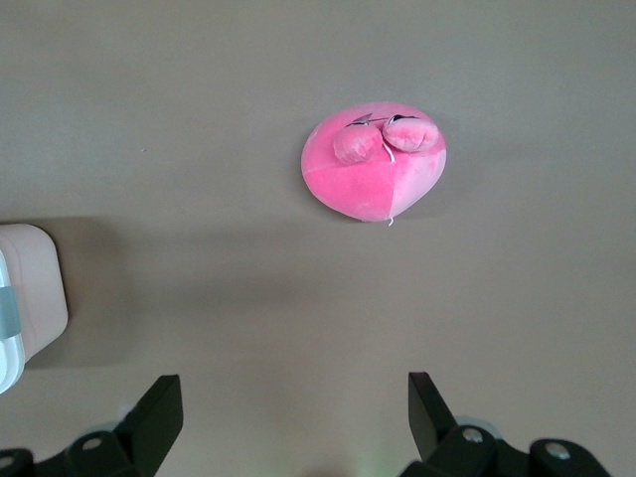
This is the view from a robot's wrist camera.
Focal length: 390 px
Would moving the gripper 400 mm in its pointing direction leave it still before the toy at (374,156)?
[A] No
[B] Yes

[A]

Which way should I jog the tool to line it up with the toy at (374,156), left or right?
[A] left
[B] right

[B]

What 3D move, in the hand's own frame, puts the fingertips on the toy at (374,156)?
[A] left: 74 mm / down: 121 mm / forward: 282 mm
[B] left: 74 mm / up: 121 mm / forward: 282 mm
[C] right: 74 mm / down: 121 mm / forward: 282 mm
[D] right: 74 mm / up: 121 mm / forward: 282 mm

[D]

